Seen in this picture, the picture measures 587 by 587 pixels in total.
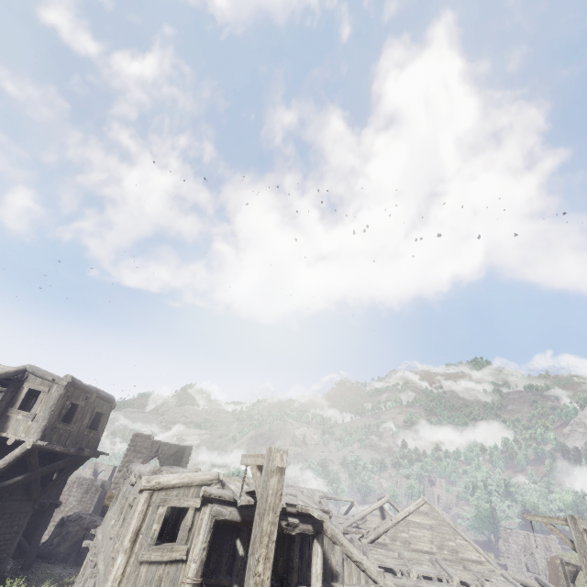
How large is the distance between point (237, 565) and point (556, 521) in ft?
35.6

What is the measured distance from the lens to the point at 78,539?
763 inches

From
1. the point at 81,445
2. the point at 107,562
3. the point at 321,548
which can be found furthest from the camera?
the point at 81,445

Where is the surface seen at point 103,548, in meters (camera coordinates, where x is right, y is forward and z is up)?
(-7.36, 11.34, -9.87)

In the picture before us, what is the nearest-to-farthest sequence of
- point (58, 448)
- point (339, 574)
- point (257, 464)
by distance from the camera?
point (257, 464)
point (339, 574)
point (58, 448)

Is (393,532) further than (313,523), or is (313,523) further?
(393,532)

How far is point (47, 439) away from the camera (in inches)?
539

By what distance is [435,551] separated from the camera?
18969 millimetres

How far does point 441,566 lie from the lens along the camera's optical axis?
57.8 ft

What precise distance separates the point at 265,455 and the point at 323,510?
847 centimetres

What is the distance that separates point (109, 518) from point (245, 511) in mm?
8382

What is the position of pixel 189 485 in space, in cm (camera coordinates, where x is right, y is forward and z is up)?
(-349, 984, -644)

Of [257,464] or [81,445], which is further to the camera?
[81,445]

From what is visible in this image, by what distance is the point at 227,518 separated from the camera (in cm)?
979

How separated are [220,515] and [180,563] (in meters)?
1.58

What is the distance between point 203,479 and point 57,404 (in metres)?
9.12

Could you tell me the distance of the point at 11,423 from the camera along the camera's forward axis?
530 inches

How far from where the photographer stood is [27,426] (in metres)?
13.4

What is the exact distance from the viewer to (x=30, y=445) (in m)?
12.8

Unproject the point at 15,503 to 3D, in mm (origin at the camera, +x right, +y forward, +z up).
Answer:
(-13841, 14594, -10466)

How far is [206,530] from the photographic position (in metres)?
9.39

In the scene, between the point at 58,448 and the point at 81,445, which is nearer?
the point at 58,448

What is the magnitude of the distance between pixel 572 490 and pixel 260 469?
87522 mm
